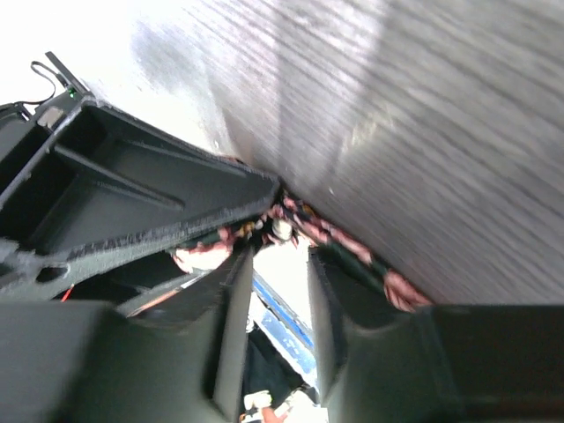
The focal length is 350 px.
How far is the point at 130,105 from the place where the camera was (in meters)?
0.278

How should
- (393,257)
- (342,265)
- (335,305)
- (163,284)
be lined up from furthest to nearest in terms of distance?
(163,284), (342,265), (393,257), (335,305)

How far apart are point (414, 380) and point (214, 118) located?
135 mm

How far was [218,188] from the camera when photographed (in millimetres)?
131

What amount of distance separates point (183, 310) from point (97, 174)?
0.082 metres

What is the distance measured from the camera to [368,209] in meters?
0.100

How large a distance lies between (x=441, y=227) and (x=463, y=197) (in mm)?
13

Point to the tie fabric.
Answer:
(304, 225)

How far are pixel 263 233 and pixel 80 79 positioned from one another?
0.420 m

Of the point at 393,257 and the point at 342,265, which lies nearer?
the point at 393,257

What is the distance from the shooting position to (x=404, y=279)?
11.1 cm

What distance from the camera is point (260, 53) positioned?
9.0 centimetres

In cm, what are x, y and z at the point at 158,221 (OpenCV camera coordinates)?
(-4.6, 0.4, 12.6)

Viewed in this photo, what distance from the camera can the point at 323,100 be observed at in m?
0.083

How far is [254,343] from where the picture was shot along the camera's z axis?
1.047 m

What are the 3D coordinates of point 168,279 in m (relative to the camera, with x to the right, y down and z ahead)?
(-0.051, 0.031, 0.153)

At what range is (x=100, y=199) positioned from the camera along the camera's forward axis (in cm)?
13.1
